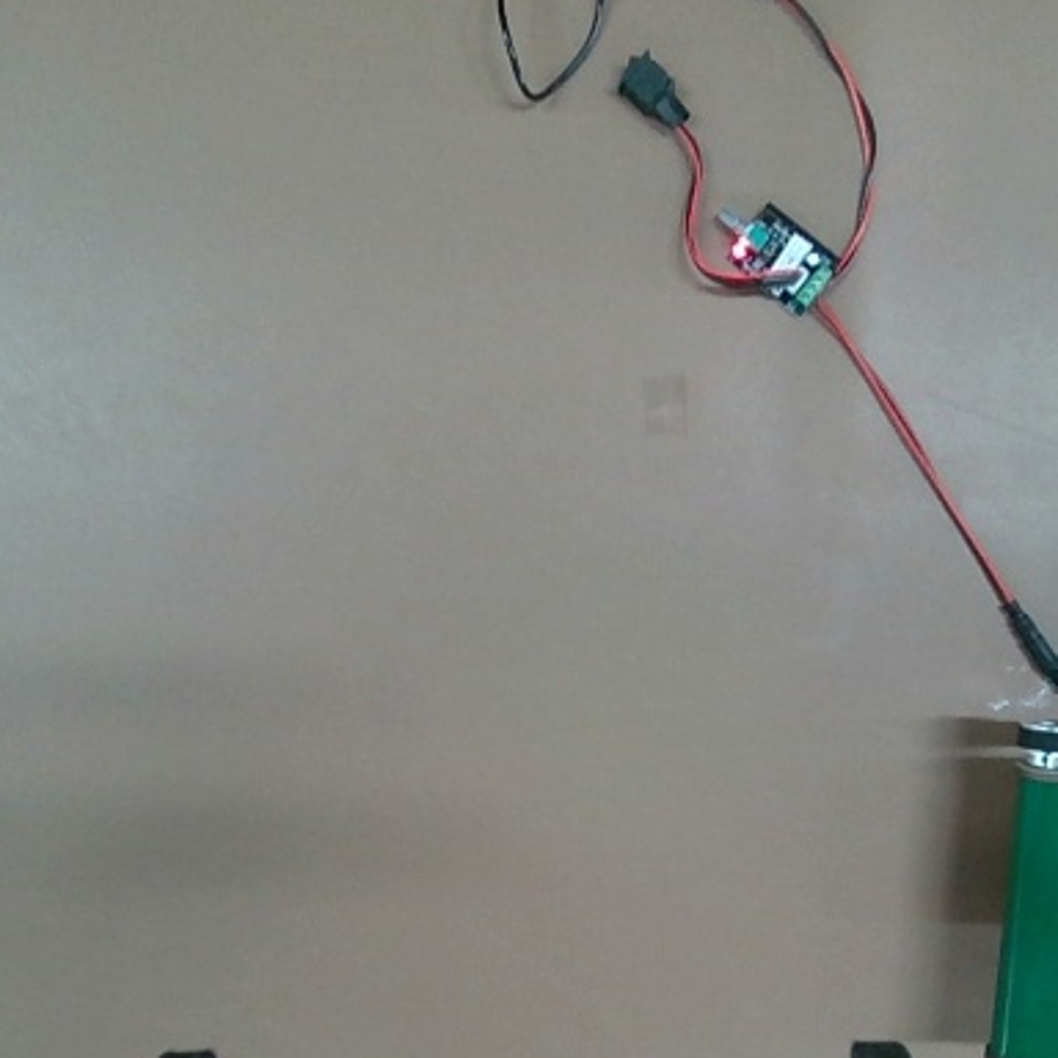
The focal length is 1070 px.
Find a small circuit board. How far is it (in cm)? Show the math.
Location: (775, 249)
Endpoints: (723, 212), (822, 291)
Size in the image = sqrt((822 - 723)**2 + (291 - 212)**2) = 127 px
Real size ~ 6.5 cm
Distance = focal length * real size / size in the image = 1070 * 6.5 / 127 = 54.8 cm
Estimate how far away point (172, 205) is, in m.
0.543
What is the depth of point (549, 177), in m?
0.546
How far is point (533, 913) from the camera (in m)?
0.597
